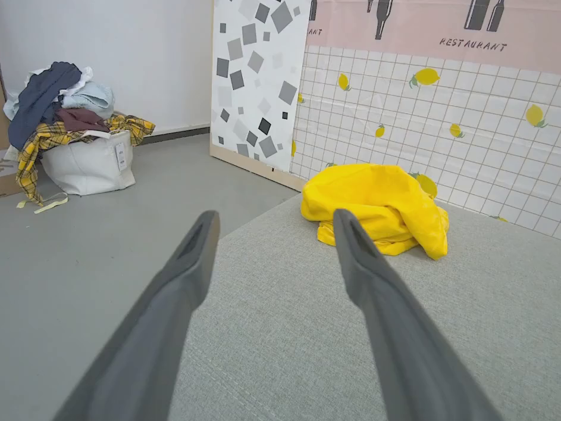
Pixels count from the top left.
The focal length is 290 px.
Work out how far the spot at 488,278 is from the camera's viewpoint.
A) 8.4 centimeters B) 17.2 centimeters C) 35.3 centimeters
C
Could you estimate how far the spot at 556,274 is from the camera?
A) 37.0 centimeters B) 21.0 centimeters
A
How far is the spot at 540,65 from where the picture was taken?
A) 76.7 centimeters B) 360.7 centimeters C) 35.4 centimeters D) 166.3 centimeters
A
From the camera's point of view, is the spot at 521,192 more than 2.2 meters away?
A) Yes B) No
B
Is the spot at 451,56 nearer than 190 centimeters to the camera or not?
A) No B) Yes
B
